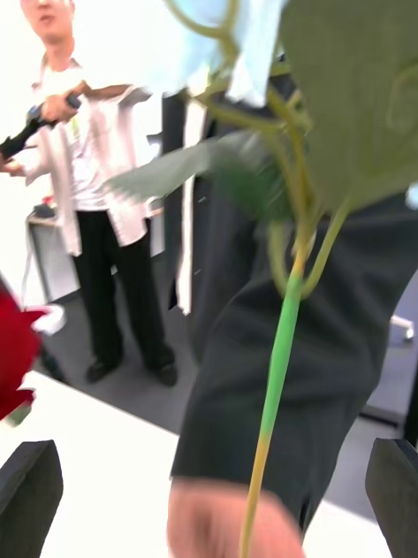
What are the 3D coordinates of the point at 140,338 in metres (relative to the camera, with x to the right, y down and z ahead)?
(-0.333, 0.290, 1.698)

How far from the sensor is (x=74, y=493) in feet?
1.502

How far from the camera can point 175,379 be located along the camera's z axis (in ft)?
5.757

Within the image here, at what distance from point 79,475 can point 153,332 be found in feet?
3.972

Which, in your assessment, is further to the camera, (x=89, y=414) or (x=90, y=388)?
(x=90, y=388)

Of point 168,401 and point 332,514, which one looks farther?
point 168,401

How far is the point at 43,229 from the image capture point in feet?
7.812

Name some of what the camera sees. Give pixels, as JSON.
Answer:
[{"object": "blue flower", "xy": [277, 375]}]

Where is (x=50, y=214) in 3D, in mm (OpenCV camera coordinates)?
(-1006, -410, 2190)

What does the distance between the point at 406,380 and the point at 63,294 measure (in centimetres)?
231.8

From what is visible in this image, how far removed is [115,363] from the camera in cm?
184.0

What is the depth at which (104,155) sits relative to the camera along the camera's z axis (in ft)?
4.145

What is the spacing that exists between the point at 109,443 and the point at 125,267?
1.056m

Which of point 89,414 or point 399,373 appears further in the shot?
point 399,373

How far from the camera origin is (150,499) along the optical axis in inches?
17.62

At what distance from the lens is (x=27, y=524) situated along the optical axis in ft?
0.268

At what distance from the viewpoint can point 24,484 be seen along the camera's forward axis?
8.0 centimetres

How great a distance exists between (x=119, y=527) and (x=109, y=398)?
4.404ft
